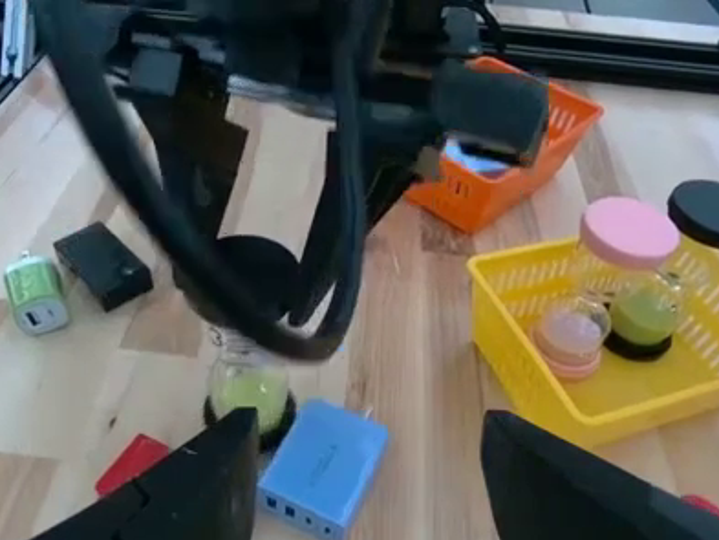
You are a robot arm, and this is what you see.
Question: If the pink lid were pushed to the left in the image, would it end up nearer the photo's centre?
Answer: yes

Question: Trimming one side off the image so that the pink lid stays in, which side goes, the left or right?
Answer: left

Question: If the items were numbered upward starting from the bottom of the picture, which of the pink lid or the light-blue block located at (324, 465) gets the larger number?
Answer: the pink lid

